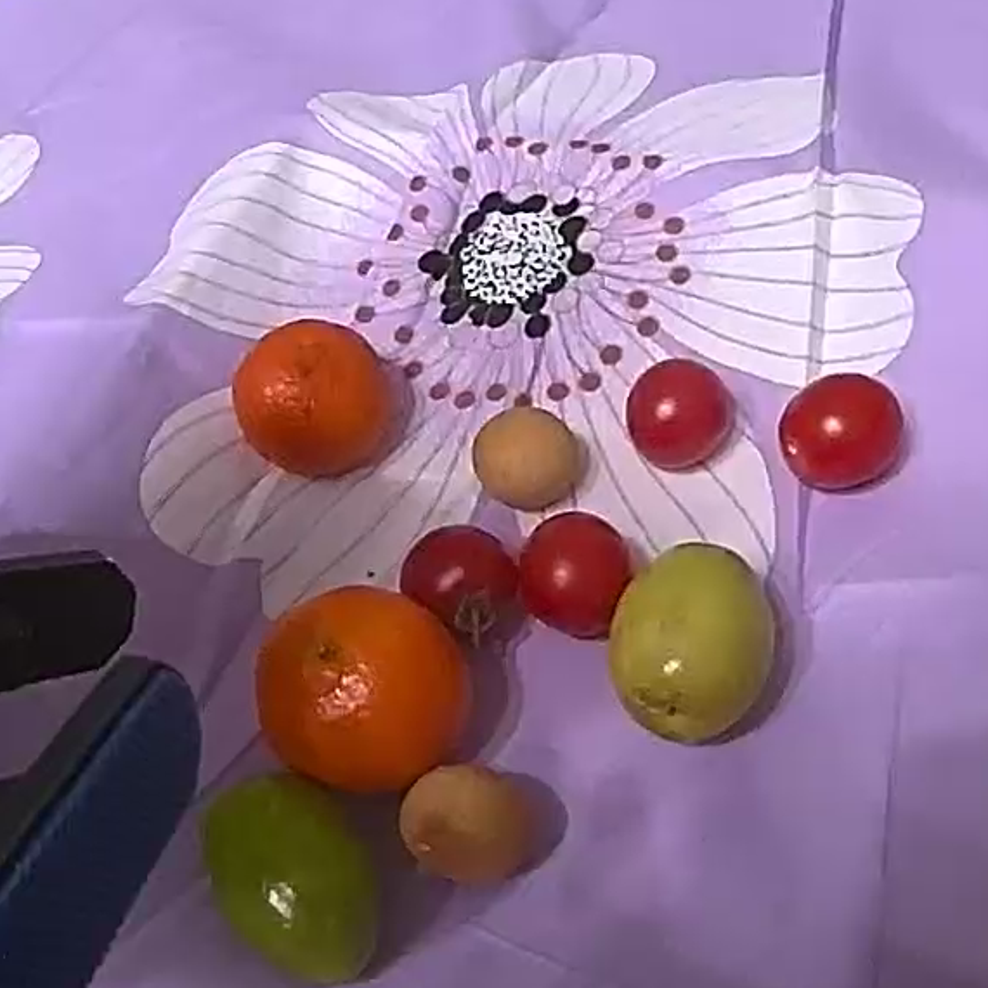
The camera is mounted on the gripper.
In a swap of the dark red tomato near (843, 432) and the yellow-green fruit near (690, 637), is the yellow-green fruit near (690, 637)'s trip across the image toward the left or right?
=> right
Turned a quarter turn clockwise, would the dark red tomato near (843, 432) sit above the yellow-green fruit near (690, 637) in the picture?
=> no
Trimming the picture strip by strip from its bottom, does the yellow-green fruit near (690, 637) survive longer than the dark red tomato near (843, 432)?
=> no
